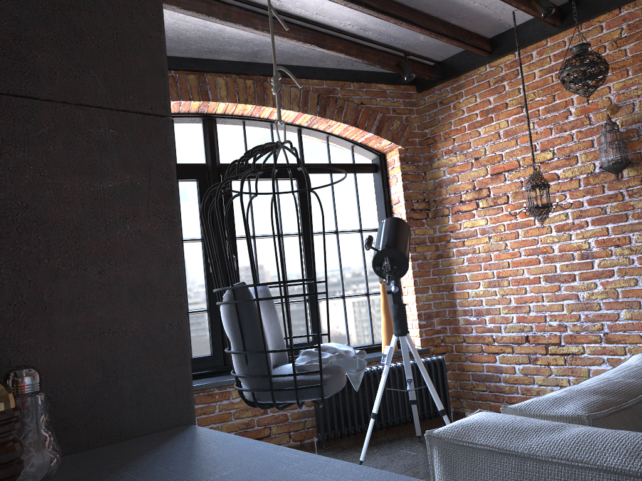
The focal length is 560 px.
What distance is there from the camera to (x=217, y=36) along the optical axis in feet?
11.7

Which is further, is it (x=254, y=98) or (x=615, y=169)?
(x=254, y=98)

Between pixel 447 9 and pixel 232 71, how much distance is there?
4.98ft

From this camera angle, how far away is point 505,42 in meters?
3.92

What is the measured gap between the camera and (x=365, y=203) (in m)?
42.4

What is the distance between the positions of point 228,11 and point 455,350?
9.60ft

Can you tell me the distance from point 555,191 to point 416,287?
4.11 ft

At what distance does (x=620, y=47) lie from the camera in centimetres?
339

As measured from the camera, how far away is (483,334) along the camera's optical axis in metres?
4.16

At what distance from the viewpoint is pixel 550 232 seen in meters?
3.75

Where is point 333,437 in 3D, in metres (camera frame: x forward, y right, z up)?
(3.72, 0.08, -1.30)

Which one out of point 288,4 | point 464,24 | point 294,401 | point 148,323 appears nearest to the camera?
point 148,323

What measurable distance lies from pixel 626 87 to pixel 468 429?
113 inches

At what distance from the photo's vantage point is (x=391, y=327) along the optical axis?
13.9 feet

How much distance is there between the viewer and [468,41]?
3824 millimetres

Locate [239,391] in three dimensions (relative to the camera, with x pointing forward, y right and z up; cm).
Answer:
(245, -36, -65)

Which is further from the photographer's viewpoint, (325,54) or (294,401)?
(325,54)

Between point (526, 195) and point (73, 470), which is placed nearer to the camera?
point (73, 470)

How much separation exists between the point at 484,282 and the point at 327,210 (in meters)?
38.4

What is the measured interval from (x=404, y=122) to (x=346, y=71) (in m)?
0.63

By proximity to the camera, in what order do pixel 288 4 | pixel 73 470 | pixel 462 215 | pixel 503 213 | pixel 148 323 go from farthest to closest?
1. pixel 462 215
2. pixel 503 213
3. pixel 288 4
4. pixel 148 323
5. pixel 73 470

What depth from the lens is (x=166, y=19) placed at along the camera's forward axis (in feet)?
10.8

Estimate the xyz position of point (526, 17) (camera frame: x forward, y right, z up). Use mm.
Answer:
(3740, 1381, 1528)
